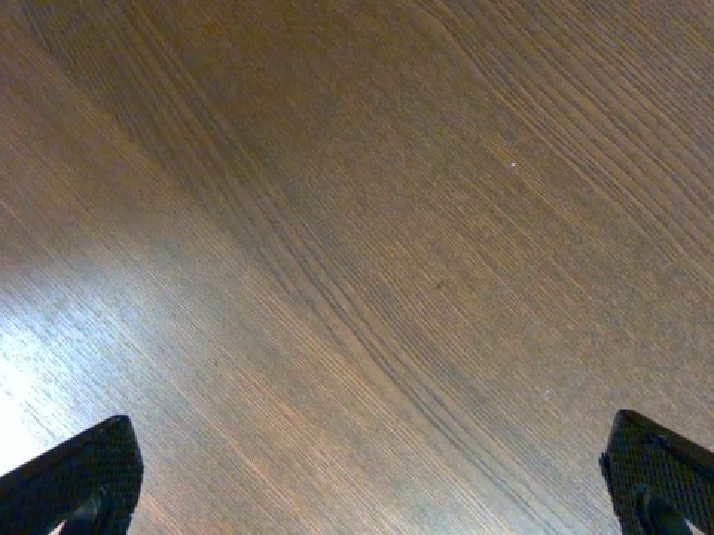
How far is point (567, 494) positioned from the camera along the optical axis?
0.28 m

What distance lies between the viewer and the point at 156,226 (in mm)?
318

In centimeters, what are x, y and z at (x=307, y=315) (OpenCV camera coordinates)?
(-3.1, 3.0, 30.3)

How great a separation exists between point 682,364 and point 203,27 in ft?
1.14

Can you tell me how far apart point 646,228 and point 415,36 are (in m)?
0.17

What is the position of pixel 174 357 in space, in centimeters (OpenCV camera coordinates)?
(-12.0, 5.9, 32.3)

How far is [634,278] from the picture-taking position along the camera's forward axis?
10.40 inches

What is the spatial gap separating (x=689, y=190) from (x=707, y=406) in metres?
0.12

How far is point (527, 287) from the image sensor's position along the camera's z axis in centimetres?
27.6

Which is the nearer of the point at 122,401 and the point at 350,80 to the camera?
the point at 350,80

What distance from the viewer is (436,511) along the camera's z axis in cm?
29.7

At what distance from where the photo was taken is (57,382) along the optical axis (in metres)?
0.34

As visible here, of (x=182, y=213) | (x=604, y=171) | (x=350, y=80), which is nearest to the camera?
(x=604, y=171)

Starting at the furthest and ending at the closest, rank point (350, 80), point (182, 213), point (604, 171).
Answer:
point (182, 213)
point (350, 80)
point (604, 171)

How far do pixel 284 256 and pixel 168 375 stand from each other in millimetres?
114

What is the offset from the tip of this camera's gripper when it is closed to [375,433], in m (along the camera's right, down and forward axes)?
(0.008, 0.069, 0.206)

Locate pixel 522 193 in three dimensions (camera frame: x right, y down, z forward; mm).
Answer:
(95, -42, 273)

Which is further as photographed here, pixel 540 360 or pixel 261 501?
pixel 261 501

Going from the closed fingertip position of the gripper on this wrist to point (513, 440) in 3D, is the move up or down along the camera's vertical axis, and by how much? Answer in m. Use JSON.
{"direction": "down", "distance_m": 0.070}

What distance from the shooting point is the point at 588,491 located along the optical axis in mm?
278

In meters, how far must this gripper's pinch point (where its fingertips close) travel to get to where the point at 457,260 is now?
0.20

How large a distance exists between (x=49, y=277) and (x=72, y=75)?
135mm

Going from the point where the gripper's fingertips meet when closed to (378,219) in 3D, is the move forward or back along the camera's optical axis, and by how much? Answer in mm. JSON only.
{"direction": "forward", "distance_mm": 195}

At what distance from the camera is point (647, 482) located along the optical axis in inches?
3.12

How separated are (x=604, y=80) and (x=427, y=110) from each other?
9.8 centimetres

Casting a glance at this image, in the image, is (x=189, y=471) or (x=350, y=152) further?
(x=189, y=471)

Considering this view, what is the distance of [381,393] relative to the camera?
298 mm
